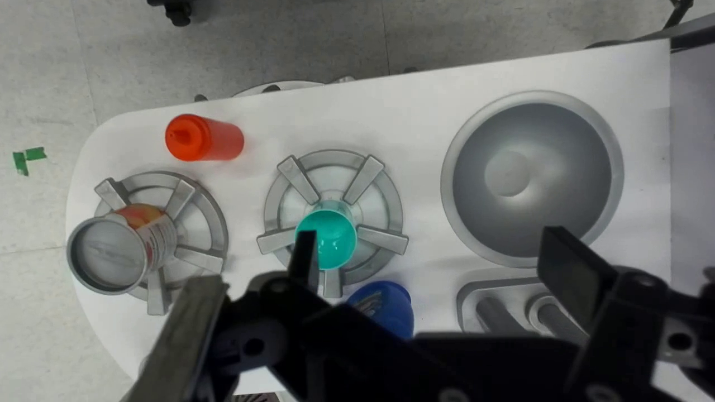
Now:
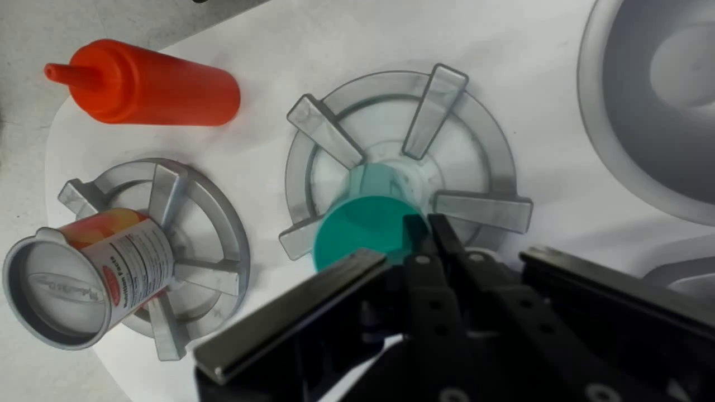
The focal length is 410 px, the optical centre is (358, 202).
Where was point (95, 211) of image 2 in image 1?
[123, 202]
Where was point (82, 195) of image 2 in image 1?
[115, 190]
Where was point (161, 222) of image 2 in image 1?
[173, 218]
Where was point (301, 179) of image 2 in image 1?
[276, 204]
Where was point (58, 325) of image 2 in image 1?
[97, 278]
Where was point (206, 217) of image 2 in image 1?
[204, 218]
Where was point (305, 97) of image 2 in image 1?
[290, 157]
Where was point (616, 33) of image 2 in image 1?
[462, 155]
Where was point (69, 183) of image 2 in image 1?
[107, 180]
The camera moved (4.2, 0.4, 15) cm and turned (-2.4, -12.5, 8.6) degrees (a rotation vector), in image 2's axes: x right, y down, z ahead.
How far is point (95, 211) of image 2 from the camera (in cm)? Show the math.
In image 1: (123, 202)
Lens distortion: small
Corrected for the turn = (123, 202) rotated by (2.4, 12.5, -8.6) degrees = (231, 211)
Shift in x = 231 - 95 = 136 px
Pixels from centre = 231 - 358 = -127 px
Depth = (focal length * move right - pixels from centre * move ahead) / shift = (410 * 4.2 - (-127) * 15) / 136 = (1722 - (-1905)) / 136 = 3627 / 136 = 26.7 cm
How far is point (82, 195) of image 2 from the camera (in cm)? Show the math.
In image 1: (115, 190)
Lens distortion: small
Corrected for the turn = (115, 190) rotated by (2.4, 12.5, -8.6) degrees = (223, 201)
Shift in x = 223 - 82 = 141 px
Pixels from centre = 223 - 358 = -135 px
Depth = (focal length * move right - pixels from centre * move ahead) / shift = (410 * 4.2 - (-135) * 15) / 141 = (1722 - (-2025)) / 141 = 3747 / 141 = 26.6 cm
